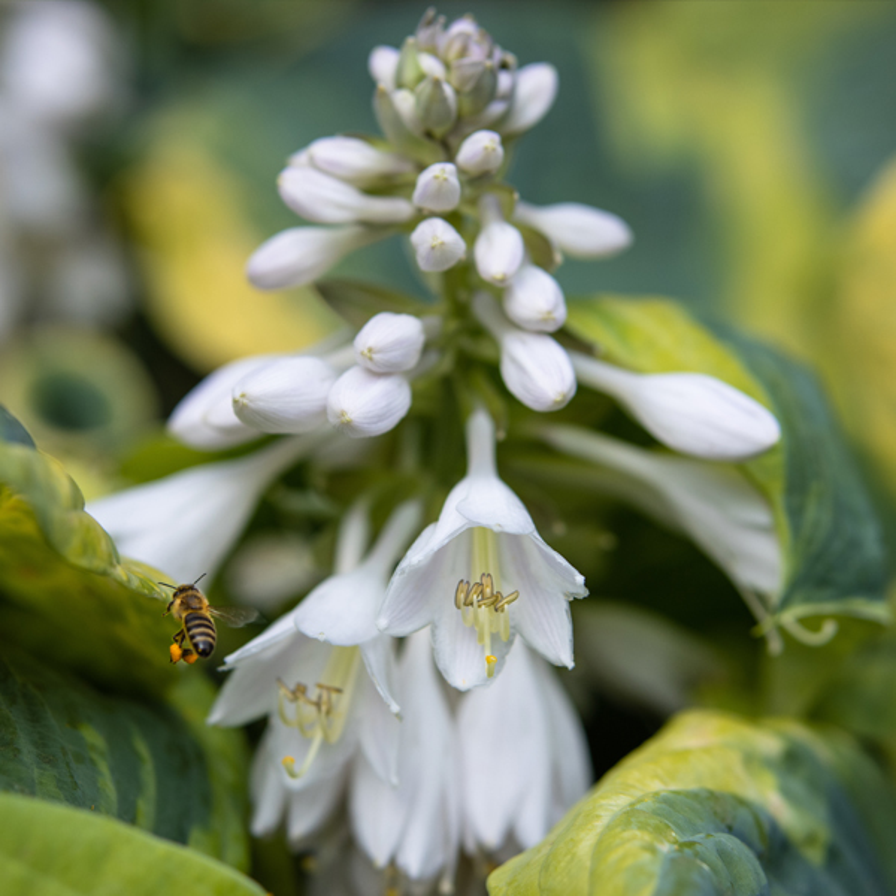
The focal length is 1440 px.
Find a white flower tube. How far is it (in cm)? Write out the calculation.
Pixel: (481, 577)
Edge pixels: (475, 412), (484, 681)
Size in the image = sqrt((484 - 475)^2 + (681 - 412)^2) = 269 px
Real size ≈ 4.5 cm
Distance = focal length * real size / size in the image = 1440 * 4.5 / 269 = 24.1 cm
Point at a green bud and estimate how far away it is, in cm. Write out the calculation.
Pixel: (436, 105)
Edge pixels: (432, 78), (441, 135)
Size in the image = sqrt((441 - 432)^2 + (135 - 78)^2) = 58 px
Real size ≈ 1.0 cm
Distance = focal length * real size / size in the image = 1440 * 1.0 / 58 = 24.8 cm
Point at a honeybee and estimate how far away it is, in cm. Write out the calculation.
Pixel: (199, 621)
Edge pixels: (169, 648), (253, 610)
Size in the image = sqrt((253 - 169)^2 + (648 - 610)^2) = 92 px
Real size ≈ 1.5 cm
Distance = focal length * real size / size in the image = 1440 * 1.5 / 92 = 23.5 cm
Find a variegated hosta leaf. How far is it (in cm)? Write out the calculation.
Pixel: (780, 472)
Edge pixels: (618, 296), (887, 616)
Size in the image = sqrt((887 - 618)^2 + (616 - 296)^2) = 418 px
Real size ≈ 7.8 cm
Distance = focal length * real size / size in the image = 1440 * 7.8 / 418 = 26.9 cm
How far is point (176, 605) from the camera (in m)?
0.238
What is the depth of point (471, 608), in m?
0.241
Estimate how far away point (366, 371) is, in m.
0.248
